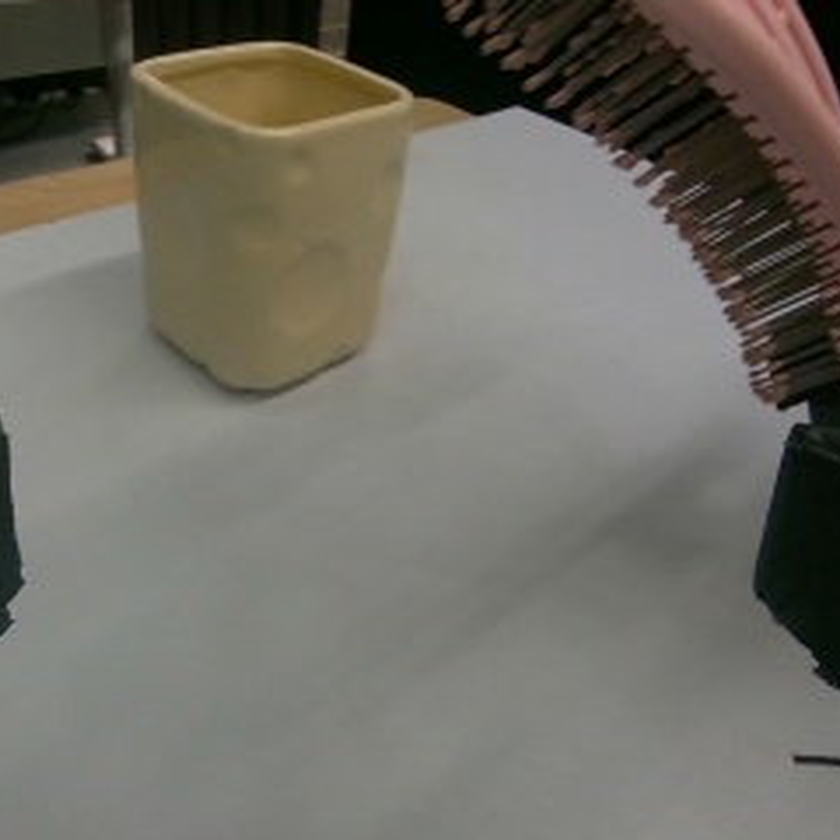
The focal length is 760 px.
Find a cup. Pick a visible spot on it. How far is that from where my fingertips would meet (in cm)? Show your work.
Where the fingertips would meet: pixel (379, 471), depth ≈ 11.4 cm
Cup: pixel (306, 250), depth ≈ 26.8 cm
Ahead = object depth - fingertip depth = 26.8 - 11.4 = 15.4 cm
Right of the fingertips ≈ -1.3 cm
Down from the fingertips ≈ -6.8 cm
Total distance = √(ahead² + right² + down²) = √(15.4² + (-1.3)² + (-6.8)²) = 16.9 cm
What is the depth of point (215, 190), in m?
0.253
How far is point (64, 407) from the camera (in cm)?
29.6
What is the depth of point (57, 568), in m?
0.240
